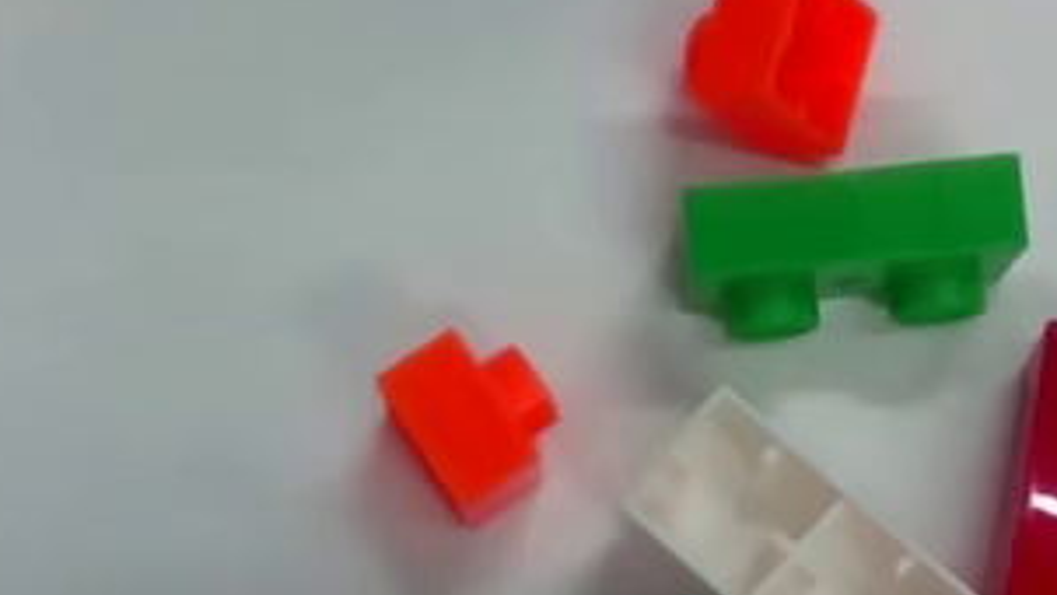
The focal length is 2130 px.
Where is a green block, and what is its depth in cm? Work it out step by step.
Location: (911, 236)
Edge pixels: (685, 266), (1027, 233)
Apparent span = √((1027 - 685)² + (266 - 233)²) = 344 px
Real span ≈ 3.2 cm
Distance = focal length · real span / apparent span = 2130 · 3.2 / 344 = 19.8 cm
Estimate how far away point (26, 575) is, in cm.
22.1
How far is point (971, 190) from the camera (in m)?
0.20
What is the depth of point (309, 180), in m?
0.23
